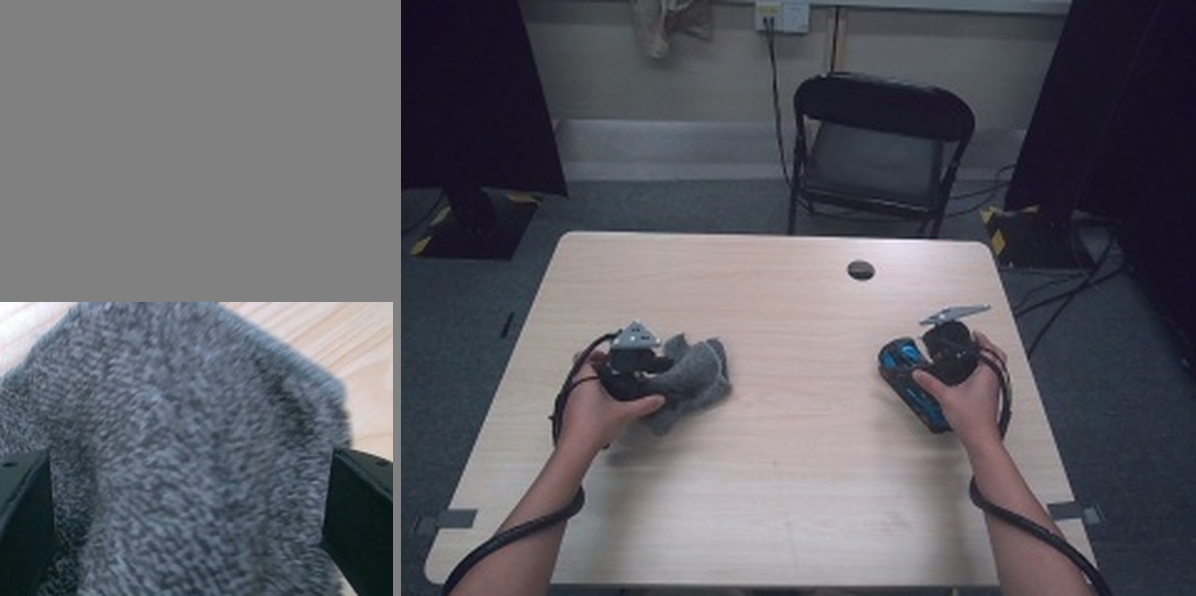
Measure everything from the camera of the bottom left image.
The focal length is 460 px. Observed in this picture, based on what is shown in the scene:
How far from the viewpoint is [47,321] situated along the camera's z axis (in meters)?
0.17

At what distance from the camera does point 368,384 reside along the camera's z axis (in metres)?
0.19

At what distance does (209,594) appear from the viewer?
7.0 cm

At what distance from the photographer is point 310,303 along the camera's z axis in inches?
8.19

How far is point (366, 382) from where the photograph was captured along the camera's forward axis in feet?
0.62

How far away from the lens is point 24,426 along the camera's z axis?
11.1cm

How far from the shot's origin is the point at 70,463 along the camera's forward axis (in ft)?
0.34

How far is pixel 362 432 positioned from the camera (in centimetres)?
17.3

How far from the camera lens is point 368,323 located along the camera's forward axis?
20.9cm
